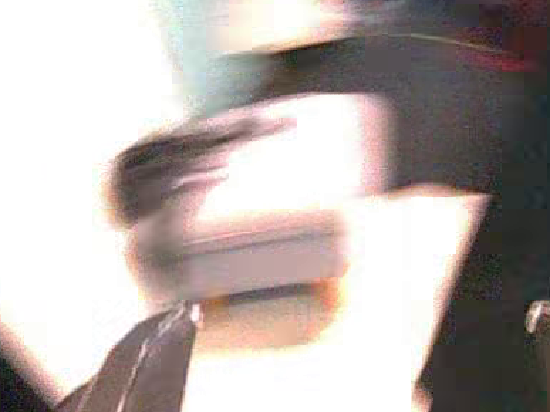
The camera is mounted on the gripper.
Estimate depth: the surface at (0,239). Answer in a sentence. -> The camera sees the surface at (0,239) at a depth of 89.6cm.
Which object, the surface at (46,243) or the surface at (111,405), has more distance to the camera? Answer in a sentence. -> Given the surface at (46,243) and the surface at (111,405), the farther one from the lens is the surface at (46,243).
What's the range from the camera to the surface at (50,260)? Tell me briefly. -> From the lens, the surface at (50,260) is about 97.0cm away.
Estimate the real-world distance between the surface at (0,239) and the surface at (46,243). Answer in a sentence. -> Taking depth into account, the surface at (0,239) and the surface at (46,243) are 8.1cm apart.
